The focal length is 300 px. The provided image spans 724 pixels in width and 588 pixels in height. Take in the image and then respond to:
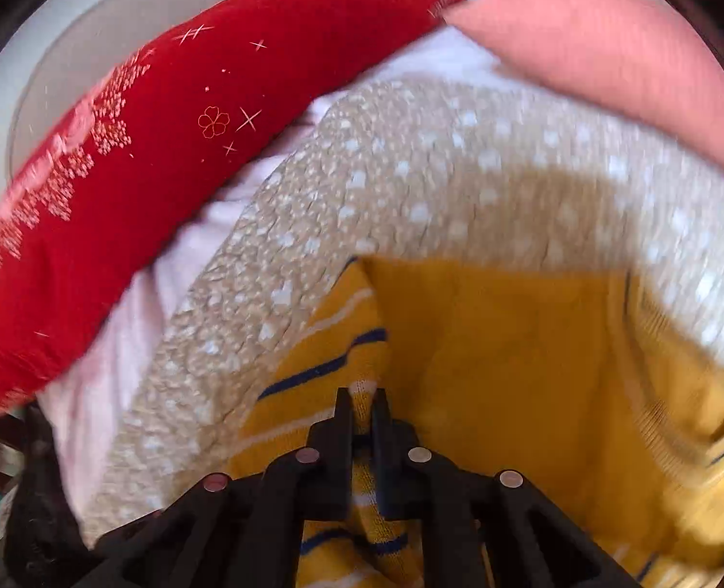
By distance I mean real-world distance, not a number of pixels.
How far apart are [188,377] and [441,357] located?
16.5 centimetres

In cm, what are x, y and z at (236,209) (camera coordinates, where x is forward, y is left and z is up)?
(26.2, 12.0, 8.3)

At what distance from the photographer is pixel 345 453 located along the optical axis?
7.4 centimetres

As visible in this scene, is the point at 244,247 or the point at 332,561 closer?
the point at 332,561

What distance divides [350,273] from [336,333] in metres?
0.034

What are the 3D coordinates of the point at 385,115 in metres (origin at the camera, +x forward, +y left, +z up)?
(0.228, -0.022, 0.157)

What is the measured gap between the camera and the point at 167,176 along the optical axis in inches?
8.50

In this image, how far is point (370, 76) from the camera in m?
0.323

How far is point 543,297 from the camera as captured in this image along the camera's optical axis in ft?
0.404

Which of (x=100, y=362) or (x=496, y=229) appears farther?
(x=100, y=362)

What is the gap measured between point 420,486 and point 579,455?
0.260 ft

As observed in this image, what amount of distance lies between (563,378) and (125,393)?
33.0cm

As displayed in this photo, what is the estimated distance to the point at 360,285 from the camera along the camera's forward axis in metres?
0.141

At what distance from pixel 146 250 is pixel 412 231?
267 mm

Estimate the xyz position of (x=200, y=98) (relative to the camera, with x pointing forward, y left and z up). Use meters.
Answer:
(0.198, 0.143, 0.180)

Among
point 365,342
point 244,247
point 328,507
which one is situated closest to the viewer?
point 328,507

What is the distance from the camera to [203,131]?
8.45 inches

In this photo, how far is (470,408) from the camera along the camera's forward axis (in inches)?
4.52

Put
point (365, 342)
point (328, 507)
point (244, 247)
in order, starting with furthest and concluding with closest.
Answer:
point (244, 247) > point (365, 342) > point (328, 507)

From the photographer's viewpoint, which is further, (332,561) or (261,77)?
(261,77)

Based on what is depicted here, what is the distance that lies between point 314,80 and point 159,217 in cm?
21.8

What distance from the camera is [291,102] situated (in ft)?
0.855

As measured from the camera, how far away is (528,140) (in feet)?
0.535
